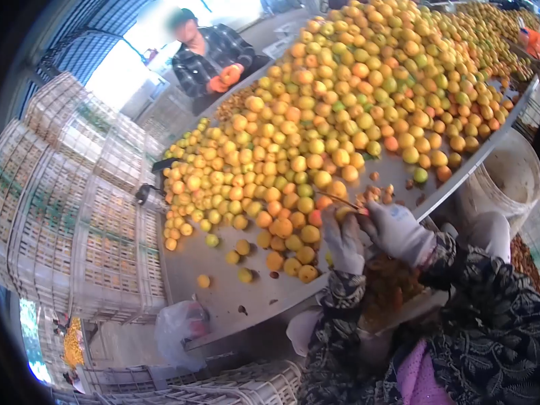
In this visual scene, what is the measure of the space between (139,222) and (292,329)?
737 mm

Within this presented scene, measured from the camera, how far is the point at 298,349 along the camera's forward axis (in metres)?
0.357

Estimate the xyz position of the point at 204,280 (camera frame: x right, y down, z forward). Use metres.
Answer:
(-0.211, 0.240, 0.596)

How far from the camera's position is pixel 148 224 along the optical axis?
2.640 feet

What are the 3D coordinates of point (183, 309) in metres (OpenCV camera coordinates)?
(-0.284, 0.328, 0.546)

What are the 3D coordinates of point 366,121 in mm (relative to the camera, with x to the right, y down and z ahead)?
(265, -230, 505)

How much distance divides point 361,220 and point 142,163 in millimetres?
1116

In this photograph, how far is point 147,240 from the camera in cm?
74.5

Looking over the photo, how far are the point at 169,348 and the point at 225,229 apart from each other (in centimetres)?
46.6

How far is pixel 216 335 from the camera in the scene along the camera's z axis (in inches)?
18.87

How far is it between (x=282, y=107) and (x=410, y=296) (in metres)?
0.758

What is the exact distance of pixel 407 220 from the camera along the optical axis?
0.908 ft

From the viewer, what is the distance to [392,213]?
0.282 m

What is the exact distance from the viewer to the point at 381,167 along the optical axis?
507 millimetres

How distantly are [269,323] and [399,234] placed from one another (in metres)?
0.584

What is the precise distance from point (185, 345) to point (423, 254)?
698mm

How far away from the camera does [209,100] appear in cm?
102.1

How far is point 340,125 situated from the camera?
0.550 metres
